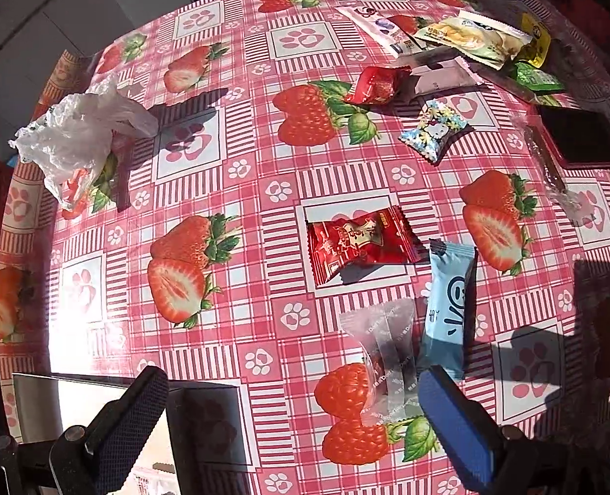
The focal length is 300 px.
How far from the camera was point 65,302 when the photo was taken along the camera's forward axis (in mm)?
222

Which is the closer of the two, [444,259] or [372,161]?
[444,259]

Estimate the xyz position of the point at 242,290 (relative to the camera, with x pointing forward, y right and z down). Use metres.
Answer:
(0.204, -0.043, 0.030)

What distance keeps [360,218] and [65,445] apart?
7.97 inches

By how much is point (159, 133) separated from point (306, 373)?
256mm

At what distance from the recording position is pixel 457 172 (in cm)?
21.2

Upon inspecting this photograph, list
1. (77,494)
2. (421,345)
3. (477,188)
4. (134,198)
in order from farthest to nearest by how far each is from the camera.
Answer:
(134,198) → (477,188) → (421,345) → (77,494)

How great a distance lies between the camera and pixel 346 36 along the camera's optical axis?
26.9cm

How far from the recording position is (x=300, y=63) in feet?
0.855

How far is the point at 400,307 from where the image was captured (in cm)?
18.4

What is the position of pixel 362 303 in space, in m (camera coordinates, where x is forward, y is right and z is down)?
(0.195, 0.038, 0.036)

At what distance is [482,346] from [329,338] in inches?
4.34

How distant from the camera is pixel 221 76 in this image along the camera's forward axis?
0.270m

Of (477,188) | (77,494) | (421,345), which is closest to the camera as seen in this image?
(77,494)

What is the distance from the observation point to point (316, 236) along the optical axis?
197 millimetres

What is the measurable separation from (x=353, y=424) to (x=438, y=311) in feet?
0.305

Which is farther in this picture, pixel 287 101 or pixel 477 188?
pixel 287 101

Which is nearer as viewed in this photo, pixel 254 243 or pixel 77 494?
pixel 77 494

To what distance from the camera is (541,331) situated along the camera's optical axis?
17.1 centimetres

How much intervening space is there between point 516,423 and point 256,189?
0.883ft

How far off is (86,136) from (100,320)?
0.170 metres

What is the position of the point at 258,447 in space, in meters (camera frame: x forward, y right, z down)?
(0.172, -0.031, 0.136)

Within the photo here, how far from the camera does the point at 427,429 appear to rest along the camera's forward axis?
0.543 feet
